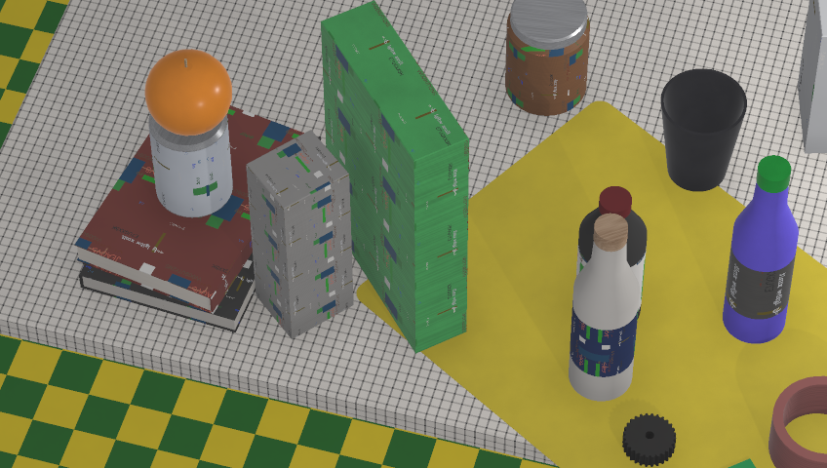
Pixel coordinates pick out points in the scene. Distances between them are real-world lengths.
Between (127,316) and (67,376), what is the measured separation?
0.962 metres

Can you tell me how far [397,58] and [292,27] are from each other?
42.9 cm

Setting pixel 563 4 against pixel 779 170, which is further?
pixel 563 4

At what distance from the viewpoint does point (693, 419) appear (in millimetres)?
2988

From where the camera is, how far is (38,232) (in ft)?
10.249

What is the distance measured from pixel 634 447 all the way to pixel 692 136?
0.317 metres

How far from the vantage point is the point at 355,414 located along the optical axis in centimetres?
302.0

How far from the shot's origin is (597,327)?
2.908 m

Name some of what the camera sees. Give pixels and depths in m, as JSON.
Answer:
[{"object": "bottle", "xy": [762, 257], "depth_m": 2.931}, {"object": "cup", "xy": [701, 126], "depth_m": 3.160}]

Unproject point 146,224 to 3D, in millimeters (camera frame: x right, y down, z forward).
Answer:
(-255, -9, 3071)

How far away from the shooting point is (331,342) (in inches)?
119.82

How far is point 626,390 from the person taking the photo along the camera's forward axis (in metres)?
3.008

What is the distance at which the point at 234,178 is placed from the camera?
3104mm

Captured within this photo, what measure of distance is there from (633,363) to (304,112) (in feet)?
1.482

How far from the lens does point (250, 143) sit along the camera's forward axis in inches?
123.23

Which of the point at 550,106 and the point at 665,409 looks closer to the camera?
the point at 665,409

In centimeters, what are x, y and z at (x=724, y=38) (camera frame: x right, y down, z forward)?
(31.6, -19.9, 326.8)
